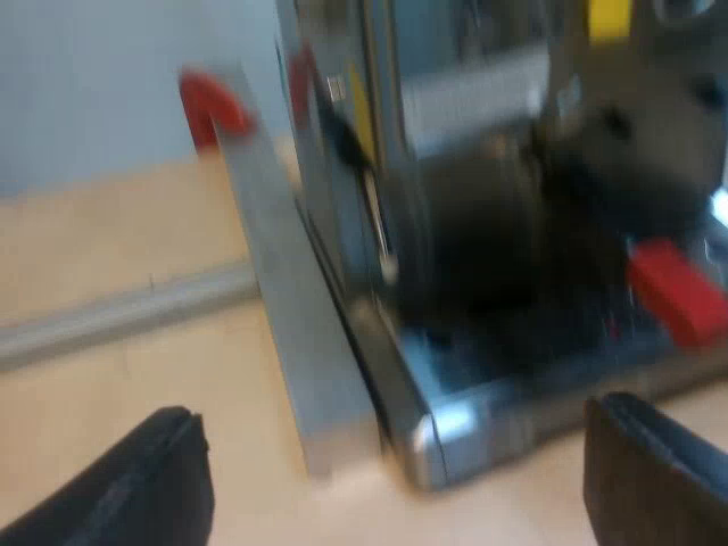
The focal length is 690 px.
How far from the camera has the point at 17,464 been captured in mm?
498

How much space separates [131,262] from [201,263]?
6.9 cm

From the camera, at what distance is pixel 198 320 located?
593 millimetres

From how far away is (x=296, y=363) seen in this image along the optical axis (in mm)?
476

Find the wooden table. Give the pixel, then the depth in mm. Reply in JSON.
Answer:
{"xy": [137, 387], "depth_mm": 543}

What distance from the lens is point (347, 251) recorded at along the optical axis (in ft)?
1.586

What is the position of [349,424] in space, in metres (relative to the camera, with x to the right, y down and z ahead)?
(-0.015, 0.086, 0.441)

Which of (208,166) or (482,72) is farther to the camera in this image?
(208,166)

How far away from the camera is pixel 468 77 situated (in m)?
0.300

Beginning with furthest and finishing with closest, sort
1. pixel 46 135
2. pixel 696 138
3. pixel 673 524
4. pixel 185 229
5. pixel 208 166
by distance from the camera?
pixel 46 135 → pixel 208 166 → pixel 185 229 → pixel 696 138 → pixel 673 524

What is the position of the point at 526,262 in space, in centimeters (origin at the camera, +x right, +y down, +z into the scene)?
(11.5, -2.1, 52.0)

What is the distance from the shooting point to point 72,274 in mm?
639

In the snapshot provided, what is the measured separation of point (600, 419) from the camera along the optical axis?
0.111 m

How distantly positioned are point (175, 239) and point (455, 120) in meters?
0.422

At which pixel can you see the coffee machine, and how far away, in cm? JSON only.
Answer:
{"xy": [455, 114], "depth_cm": 30.9}

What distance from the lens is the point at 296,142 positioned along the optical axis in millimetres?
547

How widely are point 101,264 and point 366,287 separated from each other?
0.942 feet

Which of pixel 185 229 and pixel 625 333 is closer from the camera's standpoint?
pixel 625 333

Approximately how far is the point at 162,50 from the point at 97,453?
22.99 inches
